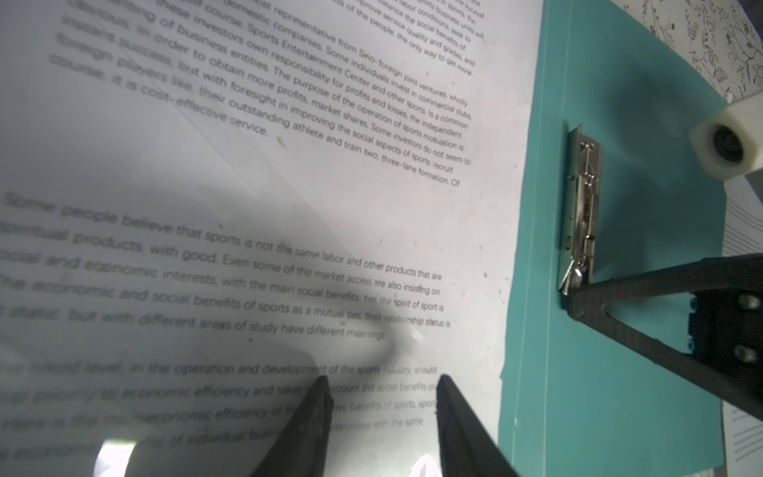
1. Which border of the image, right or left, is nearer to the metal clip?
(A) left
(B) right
B
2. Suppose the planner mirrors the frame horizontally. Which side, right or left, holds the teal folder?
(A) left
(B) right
A
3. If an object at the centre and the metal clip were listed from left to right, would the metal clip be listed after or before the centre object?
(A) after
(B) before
A
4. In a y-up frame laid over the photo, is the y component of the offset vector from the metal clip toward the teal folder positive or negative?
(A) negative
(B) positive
A
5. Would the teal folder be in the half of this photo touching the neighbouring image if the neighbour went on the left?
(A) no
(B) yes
A
